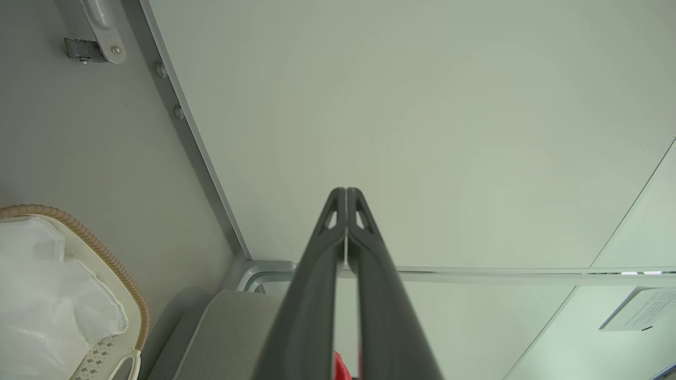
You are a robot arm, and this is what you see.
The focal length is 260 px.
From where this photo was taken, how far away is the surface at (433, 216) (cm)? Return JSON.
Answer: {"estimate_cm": 70.7}
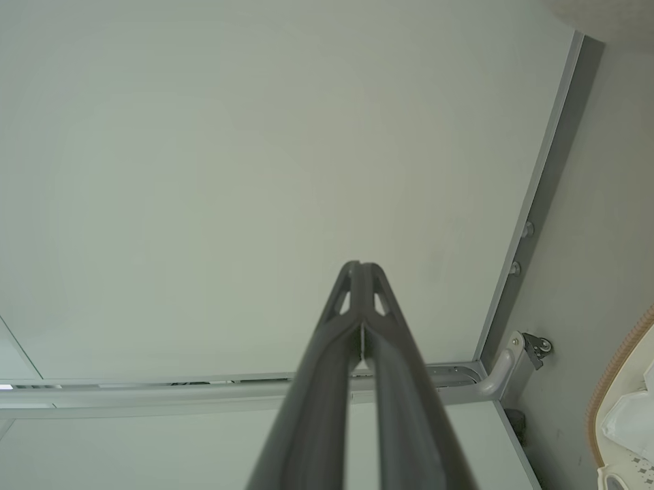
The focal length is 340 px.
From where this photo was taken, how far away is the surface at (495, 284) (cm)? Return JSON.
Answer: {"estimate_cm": 77.3}
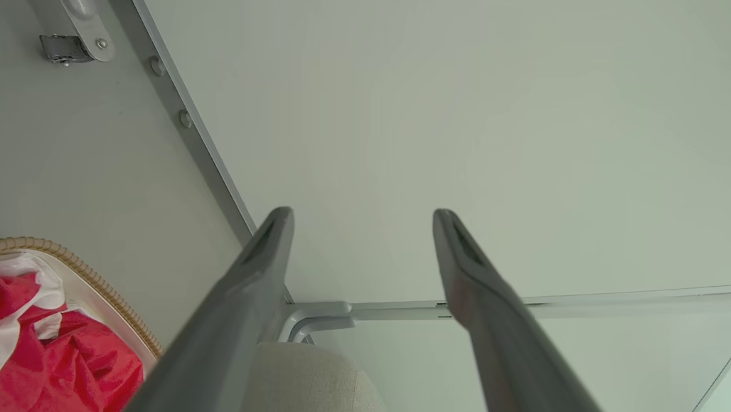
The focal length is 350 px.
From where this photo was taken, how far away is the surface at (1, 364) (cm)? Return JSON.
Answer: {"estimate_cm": 26.0}
